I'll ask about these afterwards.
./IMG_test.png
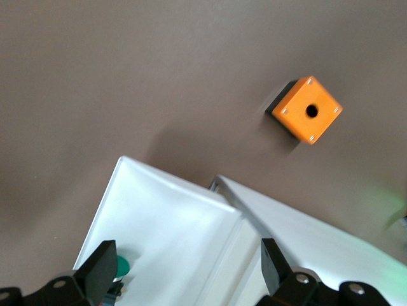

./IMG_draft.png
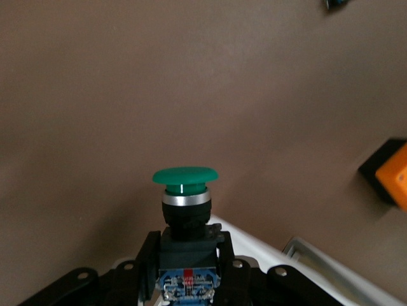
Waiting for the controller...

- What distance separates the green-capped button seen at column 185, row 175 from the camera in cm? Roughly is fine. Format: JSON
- {"result_cm": 14}
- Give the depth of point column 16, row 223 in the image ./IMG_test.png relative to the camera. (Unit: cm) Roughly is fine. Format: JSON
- {"result_cm": 40}
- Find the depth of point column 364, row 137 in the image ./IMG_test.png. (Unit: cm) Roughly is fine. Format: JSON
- {"result_cm": 47}
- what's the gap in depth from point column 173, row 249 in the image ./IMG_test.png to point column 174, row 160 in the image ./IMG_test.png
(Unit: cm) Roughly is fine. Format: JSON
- {"result_cm": 6}
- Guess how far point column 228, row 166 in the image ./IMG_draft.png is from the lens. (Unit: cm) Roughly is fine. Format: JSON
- {"result_cm": 34}
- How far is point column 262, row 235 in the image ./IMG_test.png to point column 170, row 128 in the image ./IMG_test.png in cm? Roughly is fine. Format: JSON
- {"result_cm": 25}
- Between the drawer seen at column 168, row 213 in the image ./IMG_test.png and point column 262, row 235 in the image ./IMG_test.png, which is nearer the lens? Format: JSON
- {"result": "point column 262, row 235 in the image ./IMG_test.png"}
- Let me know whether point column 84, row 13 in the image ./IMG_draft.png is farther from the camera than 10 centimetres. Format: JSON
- {"result": true}
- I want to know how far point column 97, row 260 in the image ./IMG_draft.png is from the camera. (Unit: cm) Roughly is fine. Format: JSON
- {"result_cm": 33}
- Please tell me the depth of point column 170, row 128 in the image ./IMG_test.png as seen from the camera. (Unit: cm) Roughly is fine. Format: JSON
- {"result_cm": 41}
